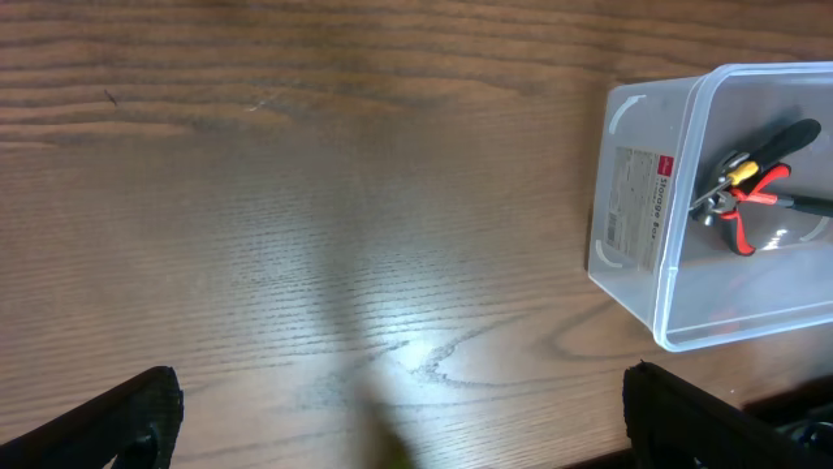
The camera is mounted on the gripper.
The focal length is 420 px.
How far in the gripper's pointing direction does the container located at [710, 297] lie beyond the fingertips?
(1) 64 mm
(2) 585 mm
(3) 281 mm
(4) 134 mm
3
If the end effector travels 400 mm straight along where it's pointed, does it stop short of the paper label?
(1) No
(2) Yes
1
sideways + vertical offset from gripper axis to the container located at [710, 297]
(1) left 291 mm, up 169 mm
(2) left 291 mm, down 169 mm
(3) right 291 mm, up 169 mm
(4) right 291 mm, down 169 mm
4
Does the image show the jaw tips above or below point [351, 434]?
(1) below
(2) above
2
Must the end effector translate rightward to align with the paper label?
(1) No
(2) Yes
2
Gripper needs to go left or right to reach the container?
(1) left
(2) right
2
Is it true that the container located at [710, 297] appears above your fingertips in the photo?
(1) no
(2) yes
2
